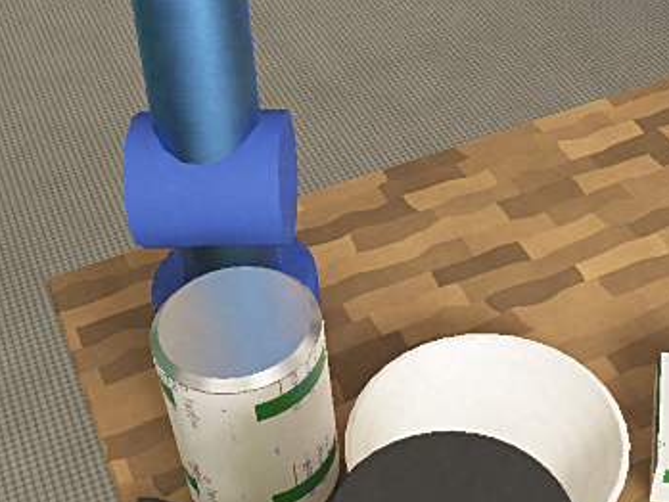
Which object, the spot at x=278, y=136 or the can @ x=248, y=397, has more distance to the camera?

The spot at x=278, y=136, it's more distant.

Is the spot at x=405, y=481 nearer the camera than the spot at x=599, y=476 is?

yes

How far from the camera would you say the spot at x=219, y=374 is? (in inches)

Somewhere near 18.6in.

